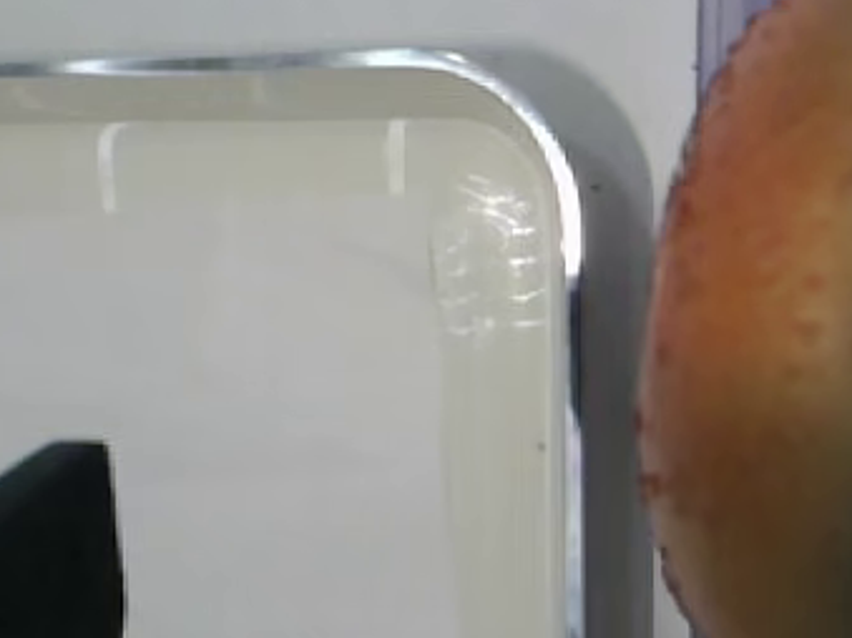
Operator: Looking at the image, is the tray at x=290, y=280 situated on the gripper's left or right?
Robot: I'm going with left.
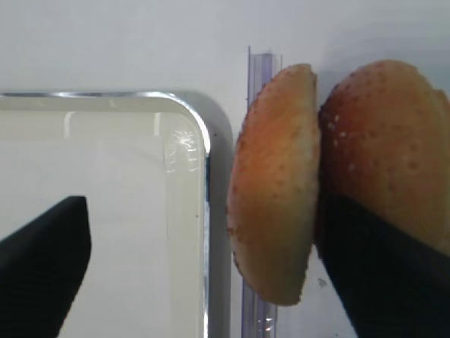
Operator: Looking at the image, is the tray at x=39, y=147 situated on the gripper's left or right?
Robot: I'm going with left.
